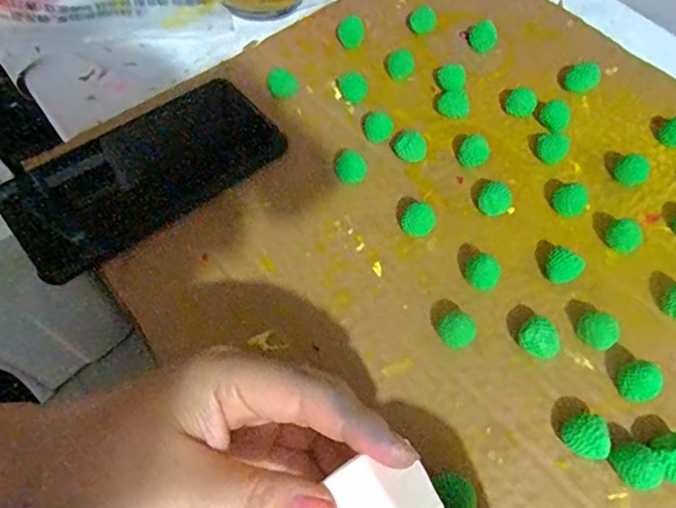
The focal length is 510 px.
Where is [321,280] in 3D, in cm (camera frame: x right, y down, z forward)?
(-0.9, 1.5, 29.0)

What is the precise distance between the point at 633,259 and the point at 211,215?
25.3cm

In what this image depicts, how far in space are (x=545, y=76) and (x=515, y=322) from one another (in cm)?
20.8

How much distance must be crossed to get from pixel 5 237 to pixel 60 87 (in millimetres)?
237

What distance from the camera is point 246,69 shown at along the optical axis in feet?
1.19

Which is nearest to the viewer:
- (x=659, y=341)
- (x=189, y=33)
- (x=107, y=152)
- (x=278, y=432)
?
(x=278, y=432)

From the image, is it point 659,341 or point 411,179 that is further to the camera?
point 411,179

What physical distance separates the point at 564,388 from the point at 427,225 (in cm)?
11.4

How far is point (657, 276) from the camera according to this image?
11.73 inches

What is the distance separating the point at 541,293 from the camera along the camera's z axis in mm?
291

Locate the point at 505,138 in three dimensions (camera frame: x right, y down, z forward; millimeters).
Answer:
(116, -79, 351)

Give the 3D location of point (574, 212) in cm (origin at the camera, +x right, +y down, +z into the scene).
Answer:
(14.5, -2.6, 31.2)

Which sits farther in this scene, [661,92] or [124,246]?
[661,92]

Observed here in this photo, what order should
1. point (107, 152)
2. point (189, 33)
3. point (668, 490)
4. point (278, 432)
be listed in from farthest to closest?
point (189, 33)
point (107, 152)
point (668, 490)
point (278, 432)

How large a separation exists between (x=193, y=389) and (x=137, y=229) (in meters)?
0.15

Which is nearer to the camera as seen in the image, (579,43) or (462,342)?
(462,342)

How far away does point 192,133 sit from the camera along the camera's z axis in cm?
32.3

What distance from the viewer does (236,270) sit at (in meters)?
0.29

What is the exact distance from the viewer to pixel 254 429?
202 mm

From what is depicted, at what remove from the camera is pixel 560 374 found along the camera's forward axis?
0.27m

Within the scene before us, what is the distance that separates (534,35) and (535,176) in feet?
0.46

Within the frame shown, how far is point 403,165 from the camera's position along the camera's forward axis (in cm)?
33.6

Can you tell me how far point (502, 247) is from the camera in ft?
1.01
